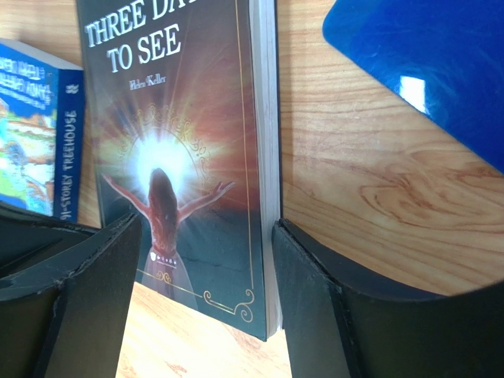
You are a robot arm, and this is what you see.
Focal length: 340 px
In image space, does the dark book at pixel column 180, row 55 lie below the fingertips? No.
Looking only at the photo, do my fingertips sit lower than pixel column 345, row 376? No.
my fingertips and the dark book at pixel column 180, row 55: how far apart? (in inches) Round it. Distance is 3 inches.
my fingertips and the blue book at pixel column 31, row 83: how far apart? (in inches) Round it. Distance is 7 inches.
